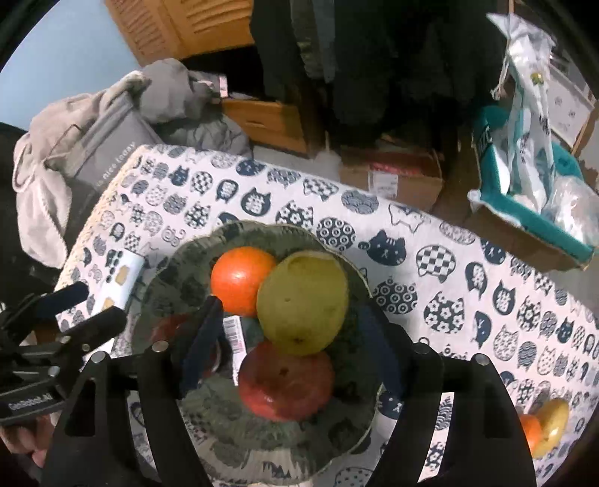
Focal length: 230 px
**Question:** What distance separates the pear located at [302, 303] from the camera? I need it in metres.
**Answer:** 0.134 metres

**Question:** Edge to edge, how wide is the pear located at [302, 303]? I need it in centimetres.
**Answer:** 6.0 centimetres

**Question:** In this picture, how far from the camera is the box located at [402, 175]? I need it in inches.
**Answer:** 19.1 inches

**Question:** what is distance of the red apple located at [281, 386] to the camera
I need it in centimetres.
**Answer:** 13.4 centimetres

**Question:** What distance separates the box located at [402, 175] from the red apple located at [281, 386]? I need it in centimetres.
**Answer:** 51.4 centimetres

